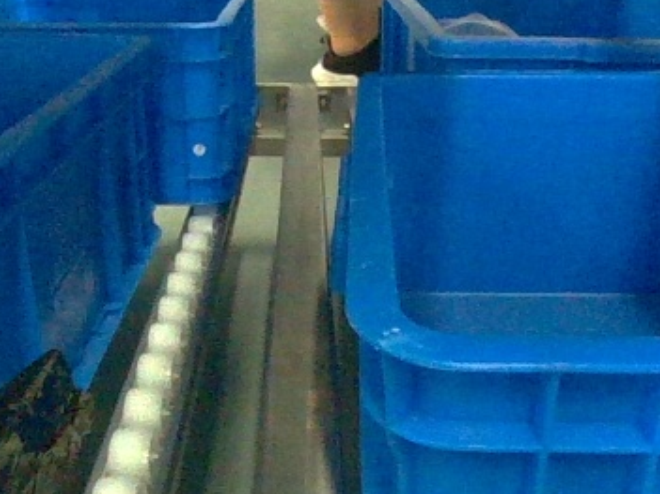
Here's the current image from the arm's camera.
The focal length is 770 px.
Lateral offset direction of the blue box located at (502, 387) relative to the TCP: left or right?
The blue box located at (502, 387)? right.
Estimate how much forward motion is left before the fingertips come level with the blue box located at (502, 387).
Estimated 2.7 in.
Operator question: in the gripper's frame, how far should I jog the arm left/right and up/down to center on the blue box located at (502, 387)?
You'd move 1.3 in to the right and 2.6 in down.
